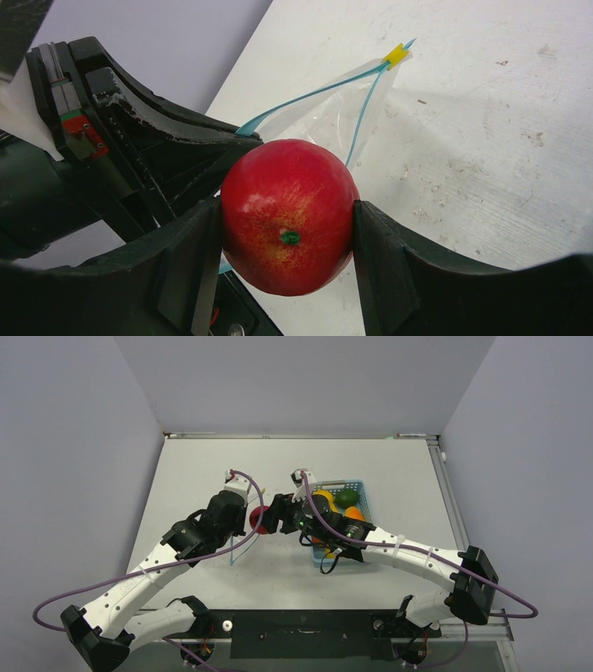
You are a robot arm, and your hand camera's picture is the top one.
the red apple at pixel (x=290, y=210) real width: 5.8 cm.
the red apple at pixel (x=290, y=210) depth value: 12.2 cm.
